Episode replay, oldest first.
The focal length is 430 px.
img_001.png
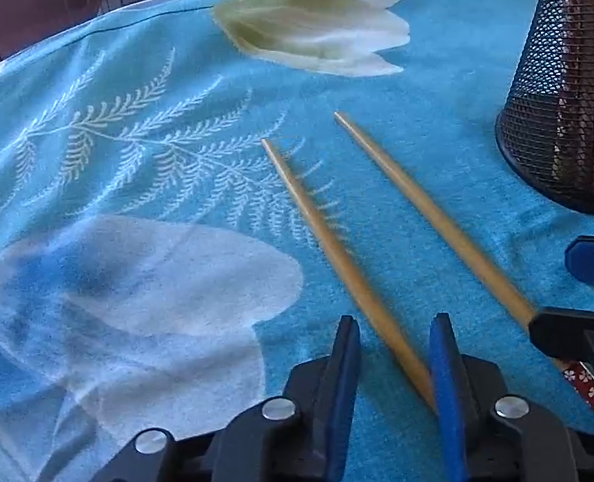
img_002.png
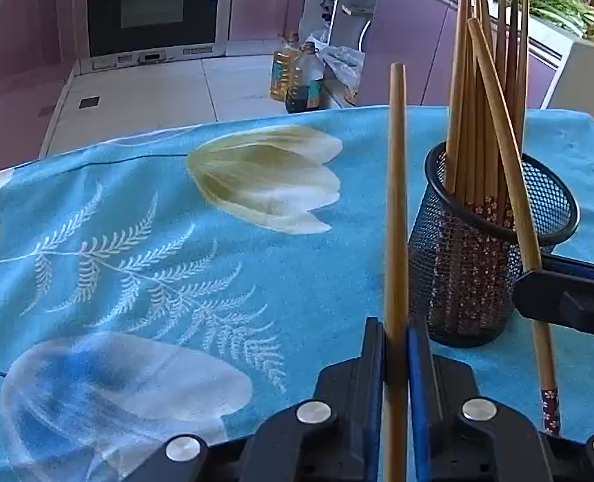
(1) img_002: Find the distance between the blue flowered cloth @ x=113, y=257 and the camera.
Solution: It's about 26.6 cm away.
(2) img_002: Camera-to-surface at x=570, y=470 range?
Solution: The depth is 5.9 cm.
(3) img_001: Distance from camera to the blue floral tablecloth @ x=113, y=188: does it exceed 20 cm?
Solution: No.
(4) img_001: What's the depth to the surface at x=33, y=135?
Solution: 19.3 cm from the camera.
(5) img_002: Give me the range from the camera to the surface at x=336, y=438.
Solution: It's roughly 7.6 cm from the lens.
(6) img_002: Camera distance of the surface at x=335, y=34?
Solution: I'd say 168.8 cm.
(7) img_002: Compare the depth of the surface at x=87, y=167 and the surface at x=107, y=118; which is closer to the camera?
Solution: Should be the surface at x=87, y=167.
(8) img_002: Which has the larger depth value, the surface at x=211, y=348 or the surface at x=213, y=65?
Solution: The surface at x=213, y=65 is more distant.
